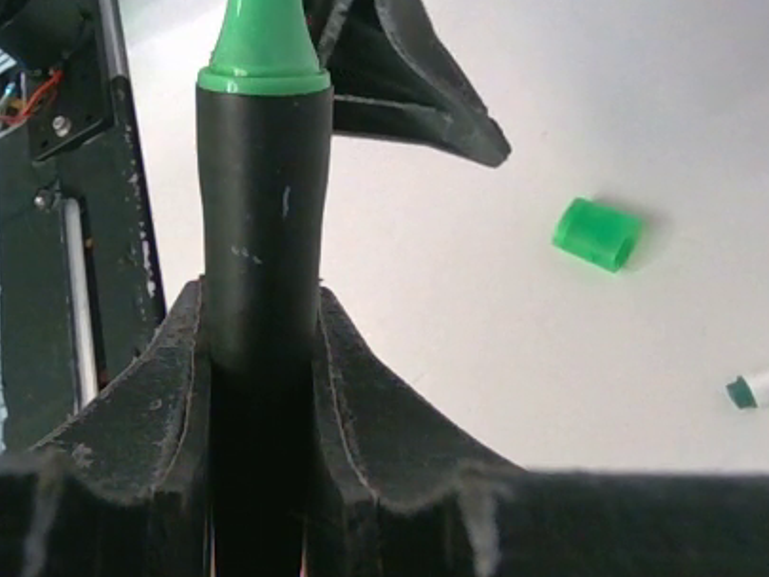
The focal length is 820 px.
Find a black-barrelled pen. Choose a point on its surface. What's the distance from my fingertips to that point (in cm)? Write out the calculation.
Where the fingertips would meet: pixel (264, 300), depth ≈ 14.9 cm
Black-barrelled pen: pixel (266, 188), depth ≈ 9.3 cm
Ahead = object depth - fingertip depth = 9.3 - 14.9 = -5.6 cm
Right of the fingertips ≈ 0.1 cm
Down from the fingertips ≈ -1.9 cm
Distance = √(ahead² + right² + down²) = √((-5.6)² + 0.1² + (-1.9)²) = 5.9 cm
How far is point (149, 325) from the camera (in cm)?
47.8
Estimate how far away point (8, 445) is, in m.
0.487
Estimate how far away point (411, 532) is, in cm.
4.4
